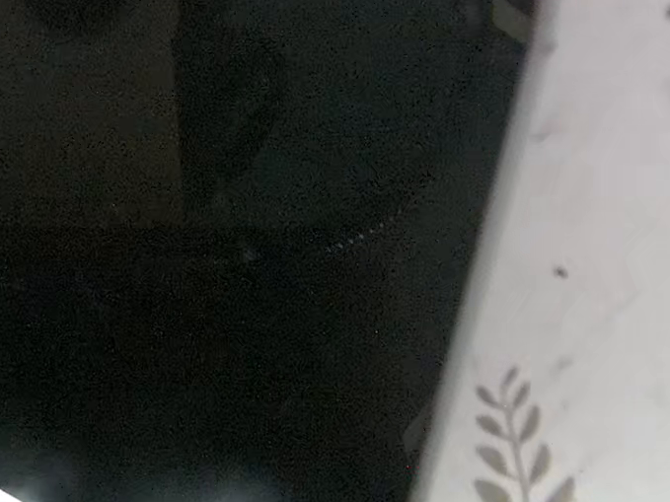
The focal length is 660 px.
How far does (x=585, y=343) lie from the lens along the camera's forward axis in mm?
97

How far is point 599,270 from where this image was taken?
3.68 inches

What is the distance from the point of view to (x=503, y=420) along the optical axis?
9.8 centimetres

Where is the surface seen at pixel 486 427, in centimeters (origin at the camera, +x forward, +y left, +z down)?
(9.8, -1.8, 2.1)

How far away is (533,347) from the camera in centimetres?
9.5

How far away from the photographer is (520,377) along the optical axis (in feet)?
0.32

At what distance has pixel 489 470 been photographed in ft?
0.33

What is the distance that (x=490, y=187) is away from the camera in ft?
0.27

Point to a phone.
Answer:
[157, 244]

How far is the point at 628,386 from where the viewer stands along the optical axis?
10.1cm
